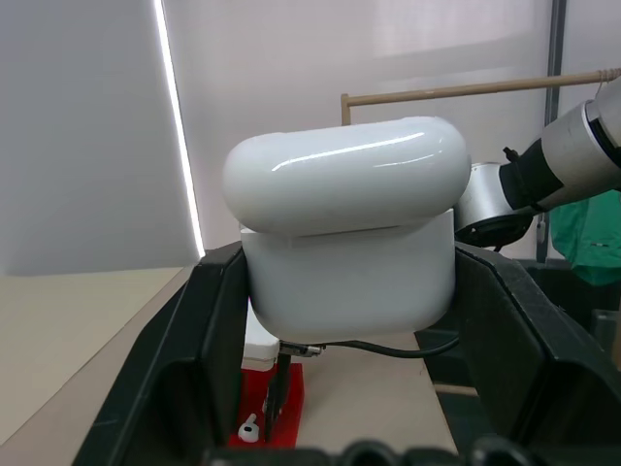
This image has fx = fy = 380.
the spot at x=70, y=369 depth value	18.0 in
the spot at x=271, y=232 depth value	3.3 in
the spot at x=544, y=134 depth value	11.9 in
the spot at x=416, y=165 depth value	2.9 in
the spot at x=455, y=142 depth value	3.0 in
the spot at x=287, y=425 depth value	12.7 in
